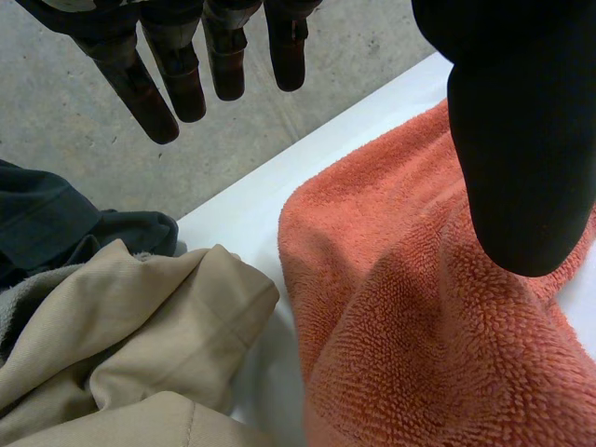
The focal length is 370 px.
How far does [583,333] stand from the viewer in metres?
0.149
